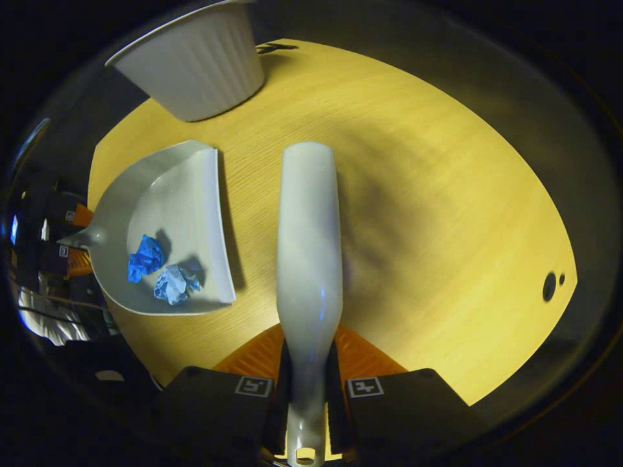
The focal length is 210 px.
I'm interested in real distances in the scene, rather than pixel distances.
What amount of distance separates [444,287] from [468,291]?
43 mm

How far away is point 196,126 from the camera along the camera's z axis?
0.213m

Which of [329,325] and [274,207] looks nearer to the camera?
[329,325]

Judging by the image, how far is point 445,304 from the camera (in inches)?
7.47

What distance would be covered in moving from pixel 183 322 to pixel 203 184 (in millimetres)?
185

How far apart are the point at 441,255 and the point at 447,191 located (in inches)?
3.32

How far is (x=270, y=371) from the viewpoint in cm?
7.5

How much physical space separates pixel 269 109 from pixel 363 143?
12.6cm

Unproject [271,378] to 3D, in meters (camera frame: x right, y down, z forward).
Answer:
(-0.016, 0.069, 0.066)

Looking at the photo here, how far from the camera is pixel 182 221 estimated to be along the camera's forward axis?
0.662 feet

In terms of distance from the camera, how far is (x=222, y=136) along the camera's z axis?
0.210 m

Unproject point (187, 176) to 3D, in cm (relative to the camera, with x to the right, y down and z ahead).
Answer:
(-14.7, -7.8, 20.7)

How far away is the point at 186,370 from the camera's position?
0.058 meters

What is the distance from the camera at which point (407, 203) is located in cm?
20.0

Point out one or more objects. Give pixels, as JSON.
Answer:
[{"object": "broom", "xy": [308, 239]}]

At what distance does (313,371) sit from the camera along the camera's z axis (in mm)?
86

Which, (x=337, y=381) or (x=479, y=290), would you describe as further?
(x=479, y=290)
